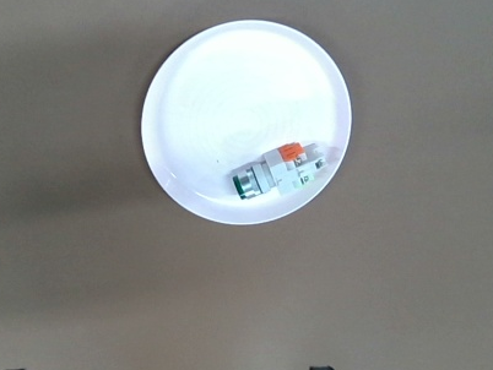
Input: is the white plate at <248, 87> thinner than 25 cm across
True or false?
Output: True.
